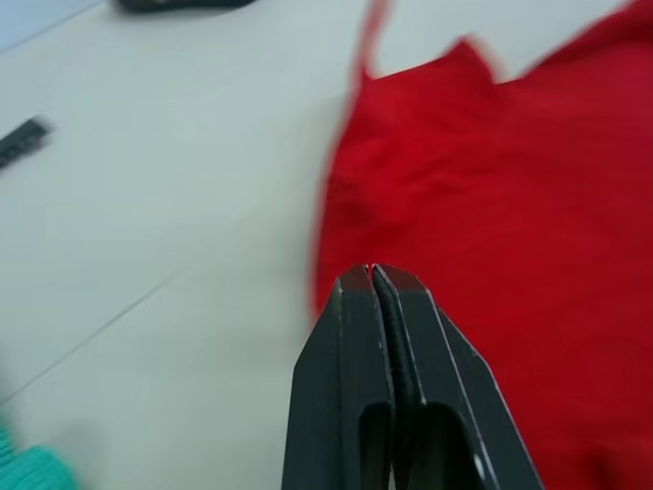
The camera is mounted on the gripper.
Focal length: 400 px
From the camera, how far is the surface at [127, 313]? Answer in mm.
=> Close to 202 mm.
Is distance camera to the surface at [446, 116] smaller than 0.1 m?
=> no
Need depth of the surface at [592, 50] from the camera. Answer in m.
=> 0.230 m, roughly.
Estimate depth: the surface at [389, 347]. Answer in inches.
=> It's 2.7 in away.
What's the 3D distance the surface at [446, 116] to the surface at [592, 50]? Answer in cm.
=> Looks like 10.8 cm.
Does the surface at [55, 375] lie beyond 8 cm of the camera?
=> yes
